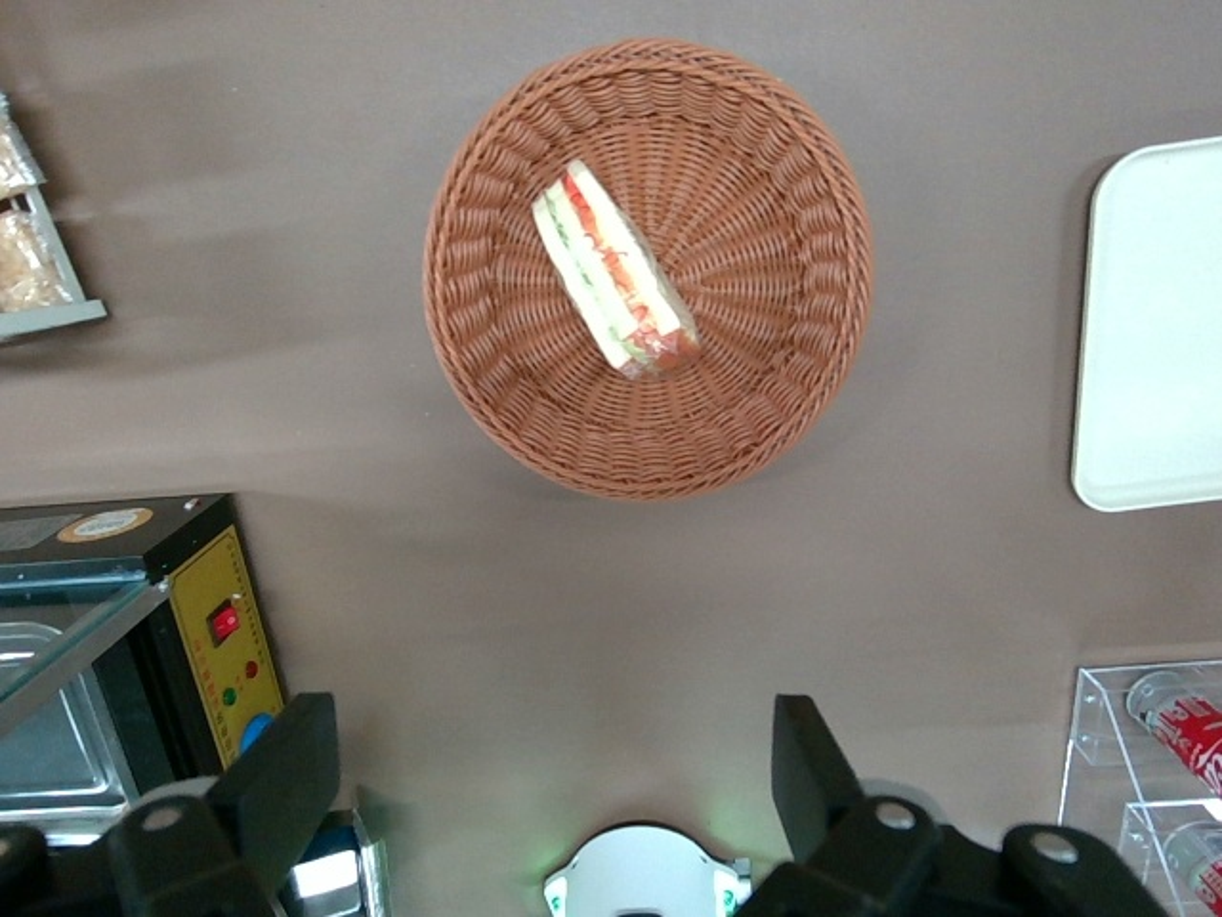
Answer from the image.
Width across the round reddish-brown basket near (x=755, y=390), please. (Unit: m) Around 0.288m.
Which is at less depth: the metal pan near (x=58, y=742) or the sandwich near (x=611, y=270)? The sandwich.
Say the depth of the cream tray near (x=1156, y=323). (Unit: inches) Around 21.1in.
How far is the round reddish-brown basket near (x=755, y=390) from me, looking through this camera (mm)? Around 543mm.
